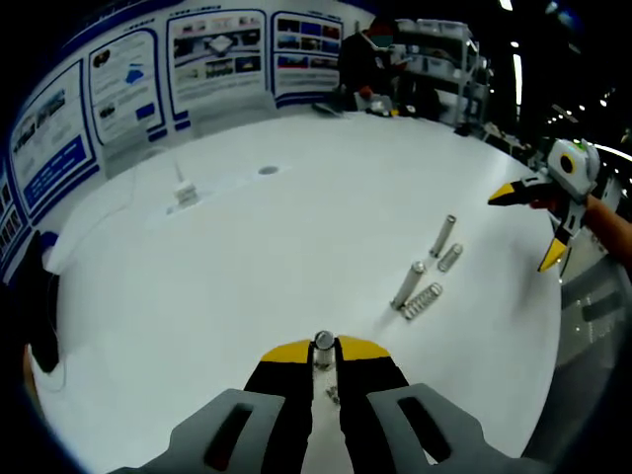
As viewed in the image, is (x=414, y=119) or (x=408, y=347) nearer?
(x=408, y=347)

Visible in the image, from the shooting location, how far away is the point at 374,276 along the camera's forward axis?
215mm

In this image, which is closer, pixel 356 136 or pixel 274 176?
pixel 274 176

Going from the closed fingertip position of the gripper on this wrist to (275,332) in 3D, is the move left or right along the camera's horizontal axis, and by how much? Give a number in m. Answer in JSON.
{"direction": "left", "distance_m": 0.042}

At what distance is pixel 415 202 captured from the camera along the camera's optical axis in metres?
0.325

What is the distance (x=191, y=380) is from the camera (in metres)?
0.125

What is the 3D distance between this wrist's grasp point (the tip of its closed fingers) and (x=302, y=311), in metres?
0.071

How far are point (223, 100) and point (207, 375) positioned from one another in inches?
39.53

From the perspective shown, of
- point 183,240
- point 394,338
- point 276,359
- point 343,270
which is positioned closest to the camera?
point 276,359

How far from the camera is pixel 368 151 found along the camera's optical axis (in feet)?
1.648

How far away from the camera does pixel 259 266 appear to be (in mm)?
222

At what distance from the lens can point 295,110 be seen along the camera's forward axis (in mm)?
1988

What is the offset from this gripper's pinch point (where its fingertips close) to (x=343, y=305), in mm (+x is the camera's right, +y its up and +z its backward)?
(19, -1, -74)

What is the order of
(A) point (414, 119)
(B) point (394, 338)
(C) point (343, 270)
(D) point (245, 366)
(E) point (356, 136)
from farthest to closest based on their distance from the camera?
(A) point (414, 119) → (E) point (356, 136) → (C) point (343, 270) → (B) point (394, 338) → (D) point (245, 366)

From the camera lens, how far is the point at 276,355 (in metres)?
0.087

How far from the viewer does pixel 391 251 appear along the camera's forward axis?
24.1 cm

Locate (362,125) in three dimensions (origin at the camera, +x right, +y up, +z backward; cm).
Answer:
(18.4, 48.2, -76.6)

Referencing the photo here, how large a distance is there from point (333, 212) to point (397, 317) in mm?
171

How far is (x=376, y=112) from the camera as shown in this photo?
3.436 feet

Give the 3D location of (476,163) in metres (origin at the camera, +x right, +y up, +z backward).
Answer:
(0.579, 0.287, -0.571)

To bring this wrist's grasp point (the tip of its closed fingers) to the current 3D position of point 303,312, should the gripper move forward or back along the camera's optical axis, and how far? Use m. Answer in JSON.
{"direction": "forward", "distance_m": 0.068}

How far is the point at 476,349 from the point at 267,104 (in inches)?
44.69

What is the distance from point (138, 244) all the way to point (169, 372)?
8.68 inches

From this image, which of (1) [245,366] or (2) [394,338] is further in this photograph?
(2) [394,338]

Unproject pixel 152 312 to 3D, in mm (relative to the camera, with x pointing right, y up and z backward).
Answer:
(-182, -78, -166)

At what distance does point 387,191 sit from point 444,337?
261 mm

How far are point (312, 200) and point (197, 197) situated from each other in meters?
0.205
